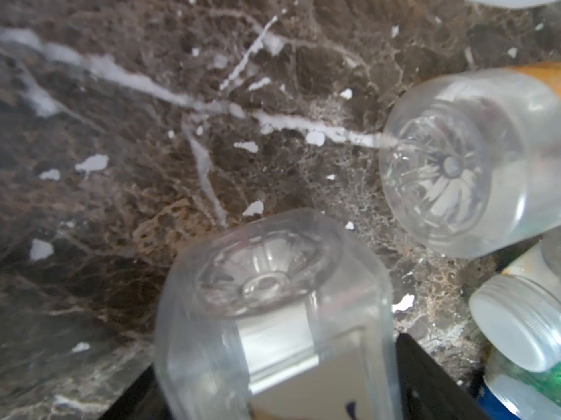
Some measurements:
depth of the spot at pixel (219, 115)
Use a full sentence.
From where the picture was taken, the spot at pixel (219, 115) is about 9.3 centimeters away.
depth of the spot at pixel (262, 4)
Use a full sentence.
From where the picture was taken, the spot at pixel (262, 4) is about 8.8 centimeters away.
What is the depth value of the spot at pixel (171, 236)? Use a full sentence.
Measured from the camera, the spot at pixel (171, 236) is 9.9 centimeters away.
